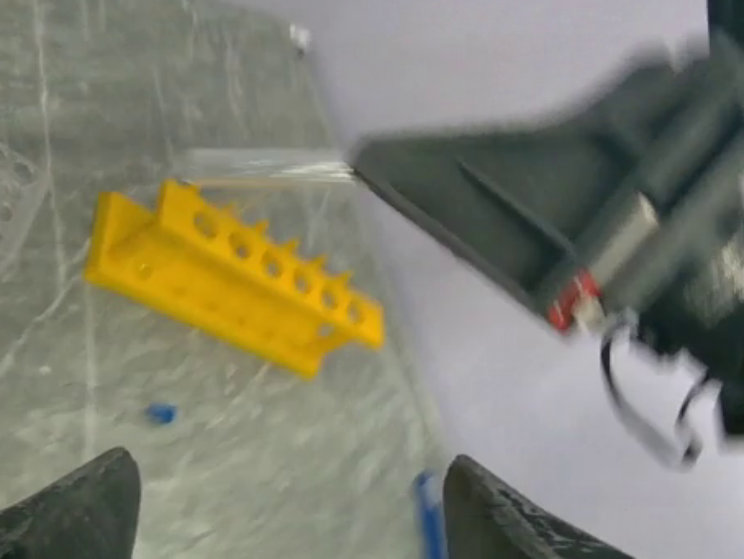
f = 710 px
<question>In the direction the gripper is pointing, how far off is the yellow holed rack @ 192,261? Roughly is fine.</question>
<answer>about 31 centimeters</answer>
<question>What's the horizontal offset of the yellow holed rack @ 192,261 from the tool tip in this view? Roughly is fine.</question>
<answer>left by 9 centimeters</answer>
